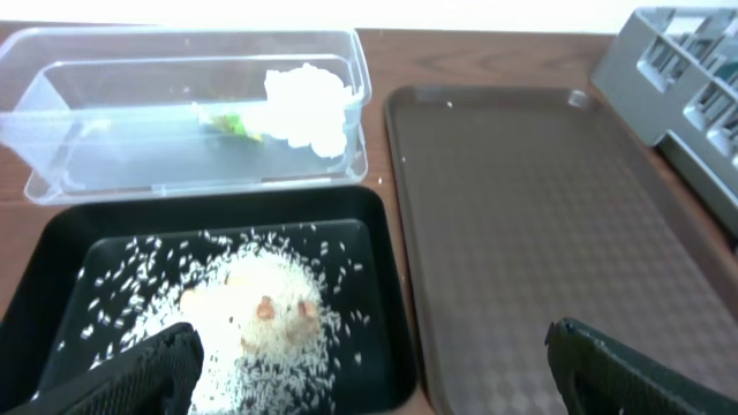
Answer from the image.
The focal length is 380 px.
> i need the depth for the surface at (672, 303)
13.1 in
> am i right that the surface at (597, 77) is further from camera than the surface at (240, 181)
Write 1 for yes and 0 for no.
1
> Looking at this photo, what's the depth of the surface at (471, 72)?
21.3 in
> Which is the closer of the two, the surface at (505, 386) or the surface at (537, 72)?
the surface at (505, 386)
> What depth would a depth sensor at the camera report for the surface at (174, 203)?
12.6 in
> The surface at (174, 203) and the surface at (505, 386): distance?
12.1 in
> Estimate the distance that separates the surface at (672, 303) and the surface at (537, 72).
14.4 in
